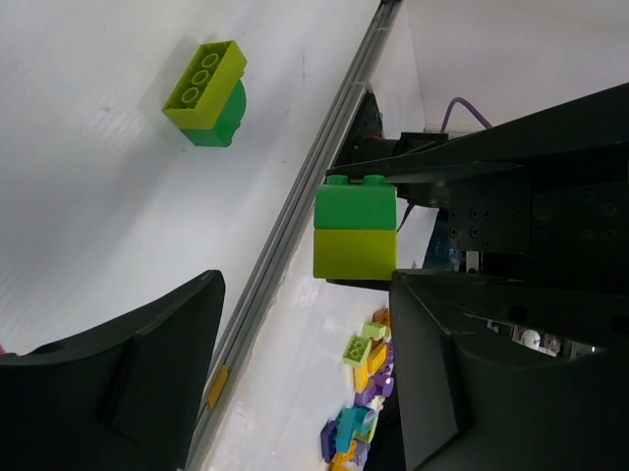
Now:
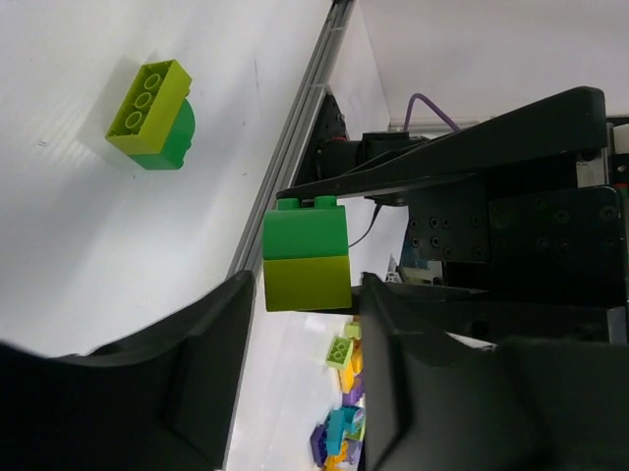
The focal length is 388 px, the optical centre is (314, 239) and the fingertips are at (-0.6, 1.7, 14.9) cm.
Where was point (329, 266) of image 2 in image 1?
[376, 239]
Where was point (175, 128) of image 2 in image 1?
[228, 106]
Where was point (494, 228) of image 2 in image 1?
[537, 219]
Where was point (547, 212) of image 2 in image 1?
[595, 204]
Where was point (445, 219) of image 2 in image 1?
[486, 210]
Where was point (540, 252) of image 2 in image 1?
[582, 244]
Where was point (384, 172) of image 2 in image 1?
[434, 155]
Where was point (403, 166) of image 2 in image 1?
[453, 151]
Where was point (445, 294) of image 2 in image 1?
[484, 279]
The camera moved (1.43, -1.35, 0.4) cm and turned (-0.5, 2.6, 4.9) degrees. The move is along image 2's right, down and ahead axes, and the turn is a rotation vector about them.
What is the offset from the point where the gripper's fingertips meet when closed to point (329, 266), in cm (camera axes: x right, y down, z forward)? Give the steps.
Match in image 1: (376, 239)
Lens distortion: small
Corrected for the turn = (376, 239) rotated by (0.5, -2.6, -4.9) degrees = (358, 231)
Disparity in y = 231 − 266 = -35 px
Pixels from centre = 231 − 239 = -8 px
Depth = (focal length × move down − pixels from centre × move ahead) ÷ disparity = (388 × (-1.35) − (-8) × 0.4) ÷ (-35) = (-523.8 − (-3.2)) ÷ (-35) = -520.6 ÷ (-35) = 14.9 cm
Right of the camera = (x − centre x) × depth ÷ focal length = (329 − 314) × 14.9 ÷ 388 = 0.6 cm
Down from the camera = (y − centre y) × depth ÷ focal length = (266 − 239) × 14.9 ÷ 388 = 1.0 cm
Offset = (right, down, depth) − fingertips = (0.6, 1.0, 14.9) − (-0.6, 1.7, 14.9) = (1.2, -0.7, 0.0) cm
Between the fingers? yes
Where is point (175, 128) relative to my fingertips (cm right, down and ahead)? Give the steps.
Match in image 1: (228, 106)
Lens distortion: small
Corrected for the turn = (228, 106) rotated by (0.5, -2.6, -4.9) degrees = (198, 109)
Disparity in x = 198 − 175 = 23 px
Pixels from centre = 198 − 314 = -116 px
Depth = (focal length × move right − pixels from centre × move ahead) ÷ disparity = (388 × 1.43 − (-116) × 0.4) ÷ 23 = (554.84 − (-46.4)) ÷ 23 = 601.24 ÷ 23 = 26.1 cm
Right of the camera = (x − centre x) × depth ÷ focal length = (175 − 314) × 26.1 ÷ 388 = -9.4 cm
Down from the camera = (y − centre y) × depth ÷ focal length = (128 − 239) × 26.1 ÷ 388 = -7.5 cm
Offset = (right, down, depth) − fingertips = (-9.4, -7.5, 26.1) − (-0.6, 1.7, 14.9) = (-8.8, -9.2, 11.2) cm
Between the fingers? no
